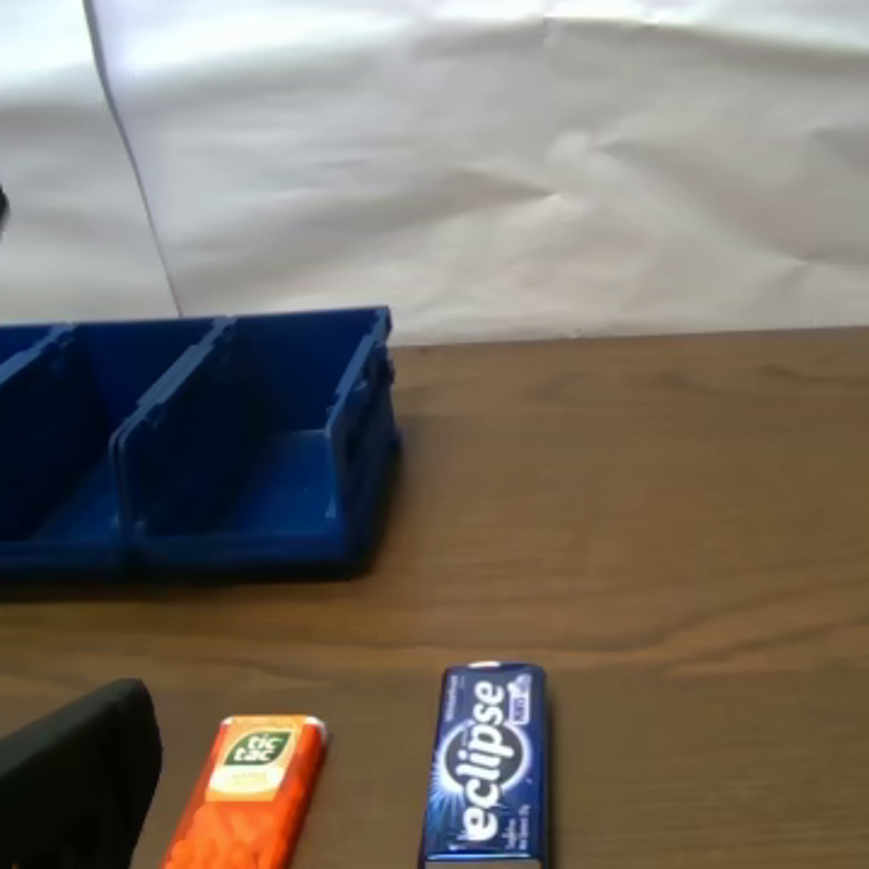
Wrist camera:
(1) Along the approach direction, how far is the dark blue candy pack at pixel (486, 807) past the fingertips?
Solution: 8.7 centimeters
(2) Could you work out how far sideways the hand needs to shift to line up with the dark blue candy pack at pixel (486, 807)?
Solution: left 1.8 centimeters
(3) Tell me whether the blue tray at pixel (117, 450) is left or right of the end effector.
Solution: left
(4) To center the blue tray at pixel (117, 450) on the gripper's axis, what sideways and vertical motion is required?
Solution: left 18.8 centimeters, down 9.2 centimeters
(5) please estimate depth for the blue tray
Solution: 34.3 centimeters
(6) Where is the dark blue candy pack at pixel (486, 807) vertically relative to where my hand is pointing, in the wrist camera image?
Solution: down 14.1 centimeters
